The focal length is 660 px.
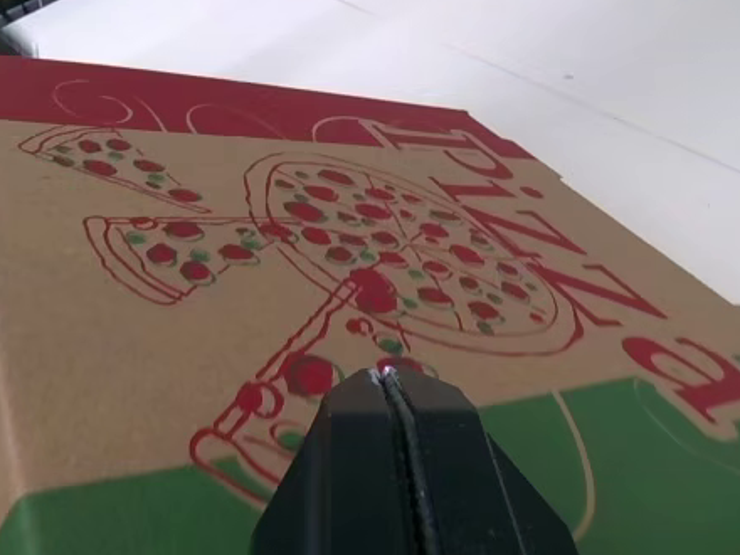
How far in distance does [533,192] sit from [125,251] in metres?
0.181

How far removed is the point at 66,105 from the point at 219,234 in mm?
70

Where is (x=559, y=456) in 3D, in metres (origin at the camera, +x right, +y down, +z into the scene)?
(0.036, 0.034, 0.126)

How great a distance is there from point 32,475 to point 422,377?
55mm

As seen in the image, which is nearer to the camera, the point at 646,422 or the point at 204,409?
the point at 204,409

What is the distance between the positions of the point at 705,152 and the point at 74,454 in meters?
0.347

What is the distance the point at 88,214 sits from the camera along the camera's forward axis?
0.466 feet

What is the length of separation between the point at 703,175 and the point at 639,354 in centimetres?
20.1

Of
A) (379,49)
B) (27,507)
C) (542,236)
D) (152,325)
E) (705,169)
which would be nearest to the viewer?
(27,507)

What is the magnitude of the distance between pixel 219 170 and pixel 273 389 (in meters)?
0.089

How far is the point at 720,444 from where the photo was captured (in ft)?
0.496

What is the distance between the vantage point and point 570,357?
159mm

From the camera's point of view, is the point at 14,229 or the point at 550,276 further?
the point at 550,276

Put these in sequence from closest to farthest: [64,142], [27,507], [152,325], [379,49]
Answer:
1. [27,507]
2. [152,325]
3. [64,142]
4. [379,49]

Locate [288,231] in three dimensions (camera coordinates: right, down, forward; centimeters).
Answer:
(-2.1, -1.2, 16.8)

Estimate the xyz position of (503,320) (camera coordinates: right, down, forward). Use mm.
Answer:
(33, 11, 165)

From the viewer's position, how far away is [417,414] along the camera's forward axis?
7.5 cm

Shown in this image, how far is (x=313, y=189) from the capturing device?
0.195 meters

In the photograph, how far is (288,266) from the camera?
153 mm

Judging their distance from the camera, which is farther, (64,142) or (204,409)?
(64,142)

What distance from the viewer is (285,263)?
153mm

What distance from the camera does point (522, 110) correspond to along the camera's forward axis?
406 mm

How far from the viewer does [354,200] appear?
0.197 meters
